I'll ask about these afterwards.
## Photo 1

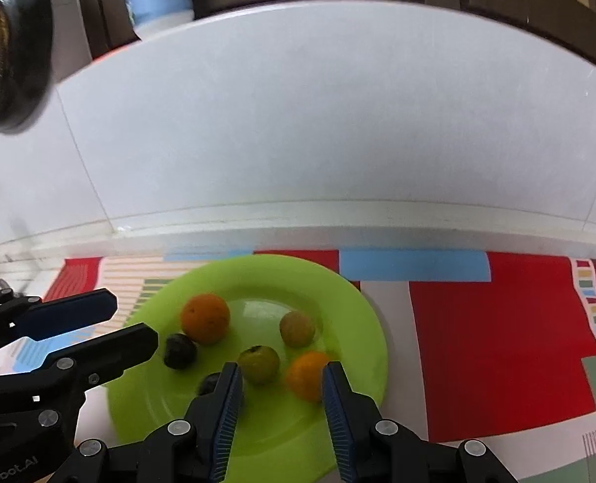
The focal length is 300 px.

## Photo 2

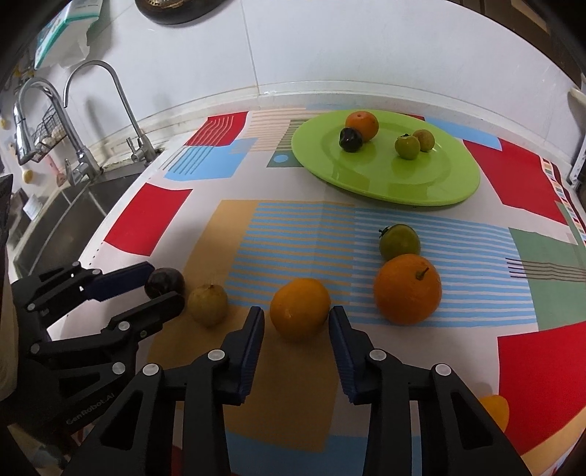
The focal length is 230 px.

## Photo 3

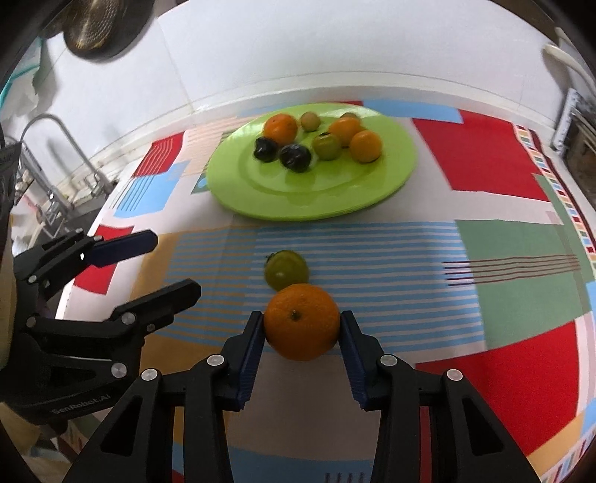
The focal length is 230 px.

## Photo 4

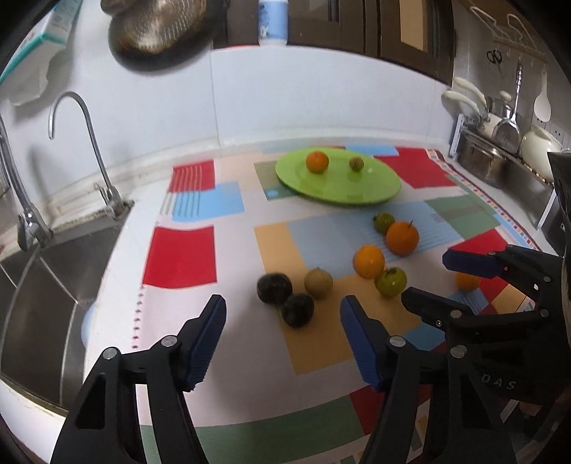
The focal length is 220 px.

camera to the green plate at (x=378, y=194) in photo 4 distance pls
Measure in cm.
31.0
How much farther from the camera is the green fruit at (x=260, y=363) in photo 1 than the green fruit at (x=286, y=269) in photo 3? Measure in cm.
5.0
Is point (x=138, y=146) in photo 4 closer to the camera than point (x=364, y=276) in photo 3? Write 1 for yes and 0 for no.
0
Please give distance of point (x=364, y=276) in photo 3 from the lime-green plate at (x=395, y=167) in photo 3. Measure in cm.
10.6
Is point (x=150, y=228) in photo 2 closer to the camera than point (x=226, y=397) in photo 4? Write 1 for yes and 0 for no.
0
